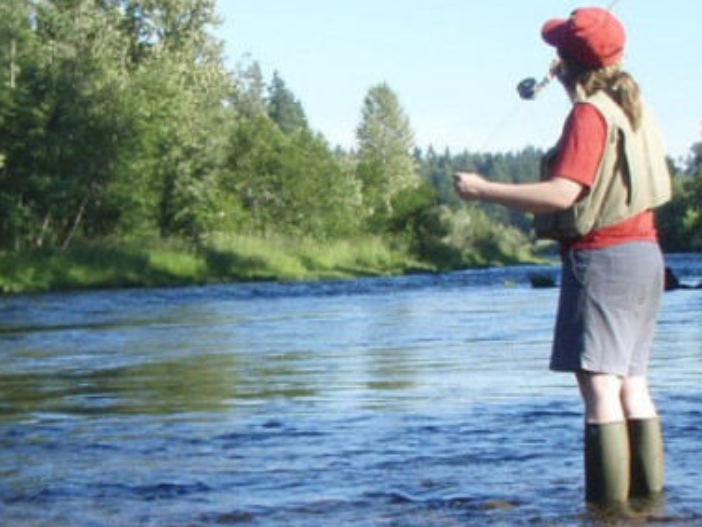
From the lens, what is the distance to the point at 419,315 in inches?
1059

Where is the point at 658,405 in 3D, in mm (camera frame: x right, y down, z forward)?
(2217, 1025, 10946)

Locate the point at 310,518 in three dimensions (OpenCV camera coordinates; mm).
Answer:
(-190, 1168, 6758)

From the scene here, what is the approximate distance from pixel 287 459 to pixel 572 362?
2583mm

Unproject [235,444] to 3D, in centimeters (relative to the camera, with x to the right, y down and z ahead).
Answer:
(-73, 114, 928)

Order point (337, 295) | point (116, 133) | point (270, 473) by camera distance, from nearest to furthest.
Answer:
point (270, 473) < point (337, 295) < point (116, 133)

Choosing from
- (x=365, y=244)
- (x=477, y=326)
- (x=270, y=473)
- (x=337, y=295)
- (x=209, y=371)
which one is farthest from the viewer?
(x=365, y=244)

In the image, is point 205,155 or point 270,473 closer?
point 270,473

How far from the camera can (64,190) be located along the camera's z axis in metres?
48.3

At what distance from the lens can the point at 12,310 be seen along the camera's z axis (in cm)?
3023

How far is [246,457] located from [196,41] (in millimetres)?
54298

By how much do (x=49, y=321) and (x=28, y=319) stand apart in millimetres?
834

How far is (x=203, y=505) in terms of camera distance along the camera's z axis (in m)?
7.12

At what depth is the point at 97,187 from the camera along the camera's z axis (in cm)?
4993

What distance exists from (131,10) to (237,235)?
1066 centimetres

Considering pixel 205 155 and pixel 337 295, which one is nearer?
pixel 337 295

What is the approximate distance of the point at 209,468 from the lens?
828 centimetres

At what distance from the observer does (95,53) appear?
166ft

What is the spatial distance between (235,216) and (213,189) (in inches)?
330

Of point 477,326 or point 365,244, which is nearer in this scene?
point 477,326

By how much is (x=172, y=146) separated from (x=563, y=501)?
5013cm

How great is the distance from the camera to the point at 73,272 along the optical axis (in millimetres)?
46188

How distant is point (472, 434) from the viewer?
9.50 meters
